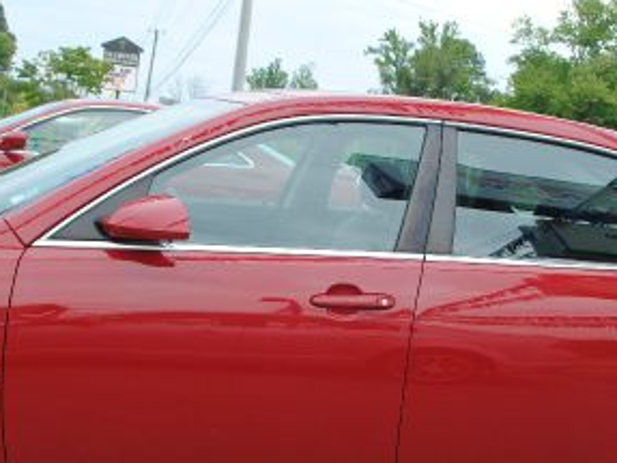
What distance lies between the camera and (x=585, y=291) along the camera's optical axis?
4080 mm

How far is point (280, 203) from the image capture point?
4.04 m

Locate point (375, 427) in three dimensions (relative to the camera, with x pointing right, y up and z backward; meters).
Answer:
(0.22, -0.64, -3.89)

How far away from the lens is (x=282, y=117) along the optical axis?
409 cm

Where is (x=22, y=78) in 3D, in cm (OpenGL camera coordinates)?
(-1045, 555, -4462)

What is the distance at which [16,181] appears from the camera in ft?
14.2

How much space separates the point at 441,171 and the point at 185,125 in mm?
889

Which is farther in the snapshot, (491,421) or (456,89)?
(456,89)

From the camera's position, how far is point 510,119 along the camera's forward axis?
14.2ft

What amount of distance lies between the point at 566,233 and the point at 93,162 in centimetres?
166

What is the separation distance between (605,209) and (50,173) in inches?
77.5

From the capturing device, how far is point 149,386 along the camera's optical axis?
372 centimetres

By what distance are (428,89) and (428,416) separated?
178ft

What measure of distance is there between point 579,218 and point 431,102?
0.67m

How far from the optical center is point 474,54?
205ft

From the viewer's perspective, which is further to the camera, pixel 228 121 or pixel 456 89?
pixel 456 89

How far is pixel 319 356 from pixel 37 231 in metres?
0.97

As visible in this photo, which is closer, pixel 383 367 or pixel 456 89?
pixel 383 367

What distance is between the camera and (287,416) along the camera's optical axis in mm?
3814

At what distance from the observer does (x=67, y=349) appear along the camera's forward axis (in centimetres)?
368

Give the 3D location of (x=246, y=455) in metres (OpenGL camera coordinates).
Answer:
(-0.20, -0.72, -3.83)
